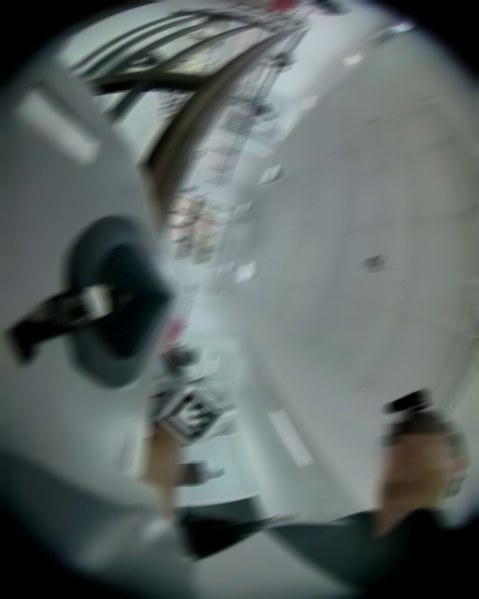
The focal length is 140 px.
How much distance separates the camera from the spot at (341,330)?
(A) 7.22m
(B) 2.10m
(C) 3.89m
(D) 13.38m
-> B
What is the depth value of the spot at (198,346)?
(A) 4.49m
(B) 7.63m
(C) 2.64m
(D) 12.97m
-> C
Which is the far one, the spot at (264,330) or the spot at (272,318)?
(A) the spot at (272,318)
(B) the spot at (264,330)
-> A
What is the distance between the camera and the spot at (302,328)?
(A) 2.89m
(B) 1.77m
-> A
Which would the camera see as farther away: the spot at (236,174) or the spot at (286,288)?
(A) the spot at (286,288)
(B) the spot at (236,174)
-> B
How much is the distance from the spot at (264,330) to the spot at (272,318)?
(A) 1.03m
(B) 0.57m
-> A
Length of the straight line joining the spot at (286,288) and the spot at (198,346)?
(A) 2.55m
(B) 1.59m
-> A
